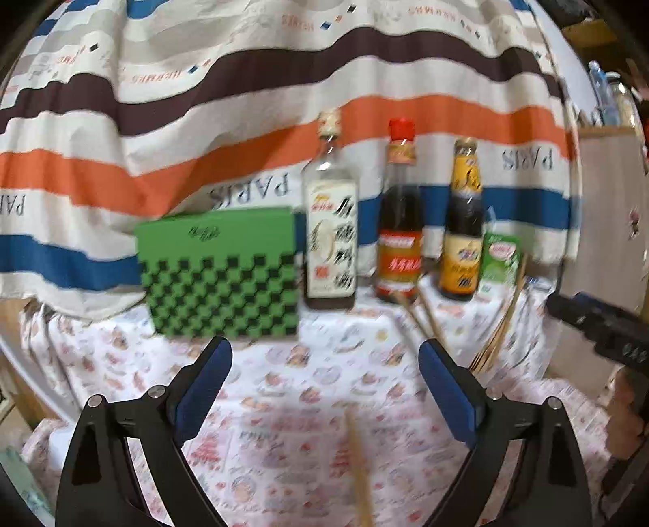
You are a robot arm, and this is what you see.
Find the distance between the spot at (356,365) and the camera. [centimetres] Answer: The spot at (356,365) sits about 31 cm away.
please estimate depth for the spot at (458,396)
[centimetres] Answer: Roughly 7 cm from the viewpoint.
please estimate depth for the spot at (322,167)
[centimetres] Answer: Looks like 27 cm.
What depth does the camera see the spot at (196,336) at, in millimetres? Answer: 248 mm.
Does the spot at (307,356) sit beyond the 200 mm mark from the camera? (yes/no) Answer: yes
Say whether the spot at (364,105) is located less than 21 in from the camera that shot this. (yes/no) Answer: yes
